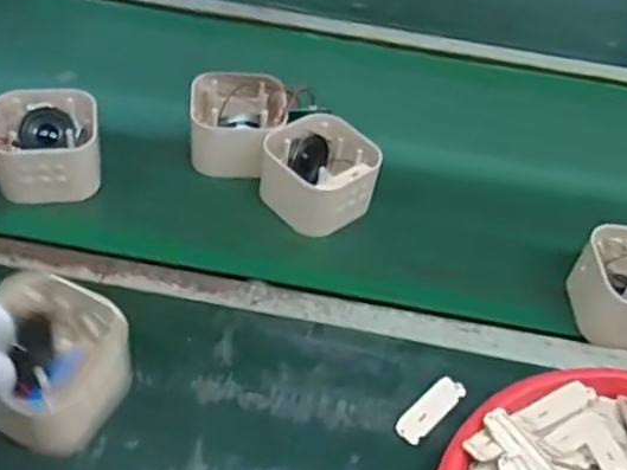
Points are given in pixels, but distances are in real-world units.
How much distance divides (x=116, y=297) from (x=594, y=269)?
37.7 centimetres

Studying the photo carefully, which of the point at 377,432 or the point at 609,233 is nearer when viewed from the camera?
the point at 377,432

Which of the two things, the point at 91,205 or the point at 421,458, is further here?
the point at 91,205

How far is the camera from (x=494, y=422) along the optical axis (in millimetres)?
463

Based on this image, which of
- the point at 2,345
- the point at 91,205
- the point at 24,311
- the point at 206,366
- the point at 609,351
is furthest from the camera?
the point at 91,205

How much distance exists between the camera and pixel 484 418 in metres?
0.47

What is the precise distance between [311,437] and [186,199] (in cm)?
27.9

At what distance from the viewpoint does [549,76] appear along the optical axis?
81.5 centimetres

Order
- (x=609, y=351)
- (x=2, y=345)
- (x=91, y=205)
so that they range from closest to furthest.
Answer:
1. (x=2, y=345)
2. (x=609, y=351)
3. (x=91, y=205)

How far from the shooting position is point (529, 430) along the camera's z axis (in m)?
0.47

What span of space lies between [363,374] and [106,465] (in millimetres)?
188

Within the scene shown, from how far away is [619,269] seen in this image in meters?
0.60

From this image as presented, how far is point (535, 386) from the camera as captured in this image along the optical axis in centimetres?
50.1

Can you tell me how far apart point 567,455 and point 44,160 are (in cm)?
44.6

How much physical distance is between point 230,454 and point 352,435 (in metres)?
0.09

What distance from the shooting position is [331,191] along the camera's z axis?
0.59 meters

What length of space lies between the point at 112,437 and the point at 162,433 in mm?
33

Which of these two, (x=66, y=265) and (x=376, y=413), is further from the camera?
(x=66, y=265)

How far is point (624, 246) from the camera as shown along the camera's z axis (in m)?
0.59

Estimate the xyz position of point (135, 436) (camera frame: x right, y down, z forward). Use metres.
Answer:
(-0.118, 0.133, 0.463)

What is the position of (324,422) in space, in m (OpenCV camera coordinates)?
(0.007, 0.129, 0.489)

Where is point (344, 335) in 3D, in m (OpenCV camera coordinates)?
(0.023, 0.077, 0.539)

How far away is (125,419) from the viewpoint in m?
0.47
